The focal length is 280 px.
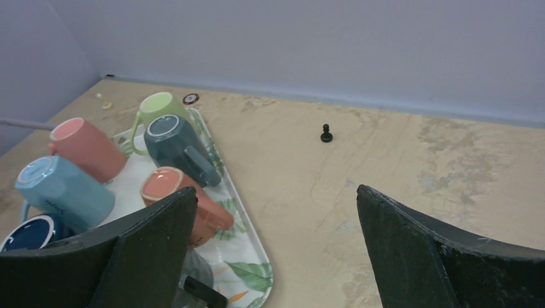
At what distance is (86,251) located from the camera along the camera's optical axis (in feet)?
0.22

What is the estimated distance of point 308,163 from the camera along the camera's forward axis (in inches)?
18.19

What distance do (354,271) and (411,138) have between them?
24.7 cm

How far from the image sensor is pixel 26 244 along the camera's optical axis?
34.0cm

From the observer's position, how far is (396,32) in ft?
1.46

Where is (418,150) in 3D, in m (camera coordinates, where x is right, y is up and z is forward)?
(0.224, 0.012, 0.441)

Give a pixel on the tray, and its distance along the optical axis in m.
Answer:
(257, 257), 0.366 m

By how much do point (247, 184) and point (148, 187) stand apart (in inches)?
6.30

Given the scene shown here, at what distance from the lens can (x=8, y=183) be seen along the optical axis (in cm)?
56.3

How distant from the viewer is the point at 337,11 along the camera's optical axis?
457 millimetres

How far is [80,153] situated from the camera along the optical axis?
1.517 ft

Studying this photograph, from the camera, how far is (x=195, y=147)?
41.3 cm

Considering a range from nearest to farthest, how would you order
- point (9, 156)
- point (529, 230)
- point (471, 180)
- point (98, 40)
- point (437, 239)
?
1. point (437, 239)
2. point (529, 230)
3. point (471, 180)
4. point (9, 156)
5. point (98, 40)

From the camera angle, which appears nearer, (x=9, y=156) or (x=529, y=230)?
(x=529, y=230)

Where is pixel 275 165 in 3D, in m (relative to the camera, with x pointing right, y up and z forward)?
(-0.004, -0.012, 0.472)

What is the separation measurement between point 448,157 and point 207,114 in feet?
1.51

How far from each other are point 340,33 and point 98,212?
0.50 m
